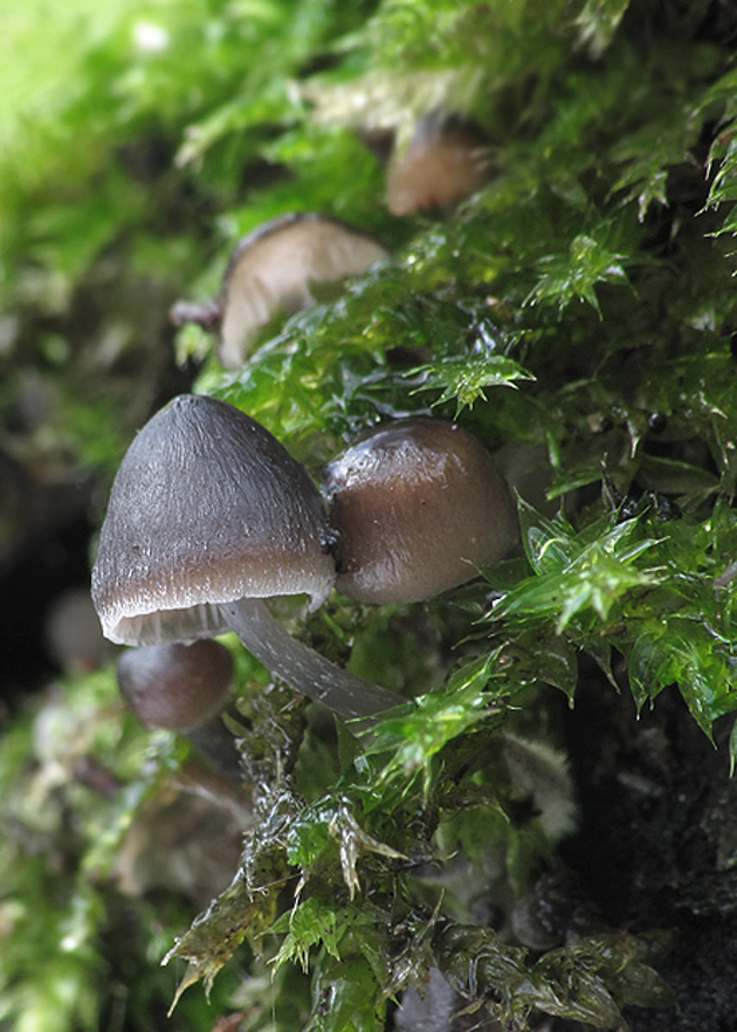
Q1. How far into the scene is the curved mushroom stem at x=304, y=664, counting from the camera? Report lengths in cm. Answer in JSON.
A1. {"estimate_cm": 8.8}

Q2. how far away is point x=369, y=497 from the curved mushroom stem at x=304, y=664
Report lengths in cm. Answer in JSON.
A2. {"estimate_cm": 1.2}

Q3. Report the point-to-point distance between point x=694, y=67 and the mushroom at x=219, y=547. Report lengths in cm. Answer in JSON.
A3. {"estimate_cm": 5.4}

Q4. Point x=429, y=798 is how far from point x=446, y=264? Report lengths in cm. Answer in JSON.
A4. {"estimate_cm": 4.0}

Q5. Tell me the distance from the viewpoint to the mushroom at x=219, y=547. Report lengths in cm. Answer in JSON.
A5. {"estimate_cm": 7.8}

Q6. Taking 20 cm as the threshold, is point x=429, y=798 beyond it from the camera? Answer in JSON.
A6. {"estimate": false}

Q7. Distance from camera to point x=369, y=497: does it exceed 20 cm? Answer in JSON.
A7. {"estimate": false}

